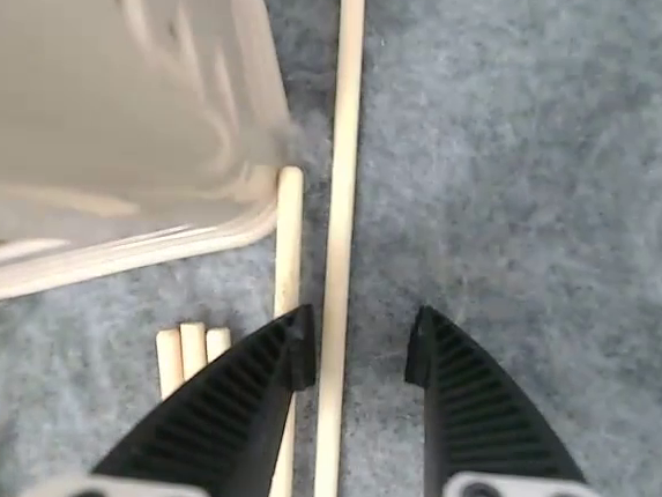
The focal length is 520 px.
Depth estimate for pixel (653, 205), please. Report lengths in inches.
5.2in
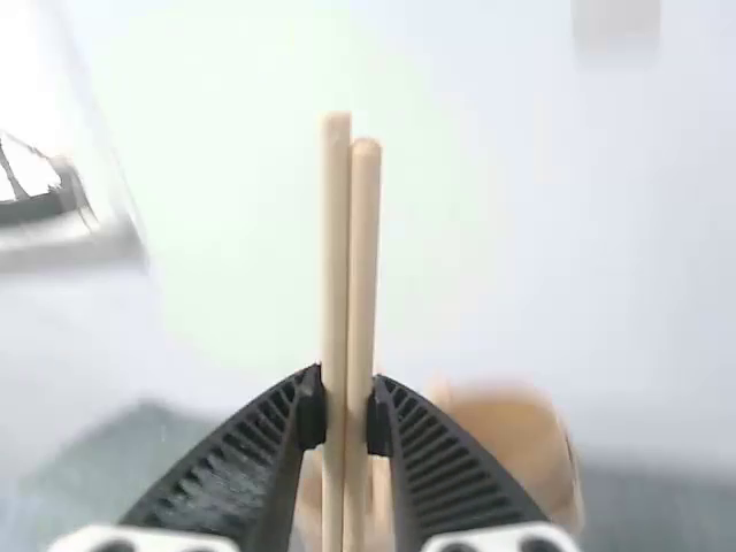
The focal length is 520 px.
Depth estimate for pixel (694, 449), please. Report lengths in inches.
19.3in
